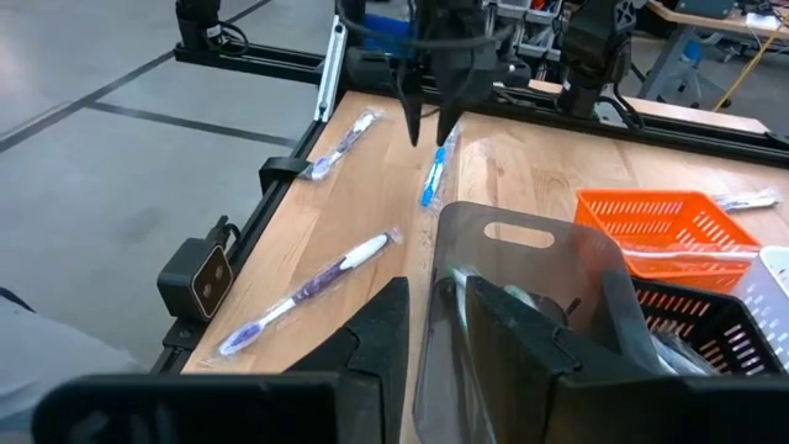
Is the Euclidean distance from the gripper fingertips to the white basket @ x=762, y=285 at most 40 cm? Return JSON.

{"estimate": true}

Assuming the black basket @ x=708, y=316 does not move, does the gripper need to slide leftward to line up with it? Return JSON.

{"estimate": false}

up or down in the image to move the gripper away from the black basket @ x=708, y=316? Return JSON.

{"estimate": "up"}

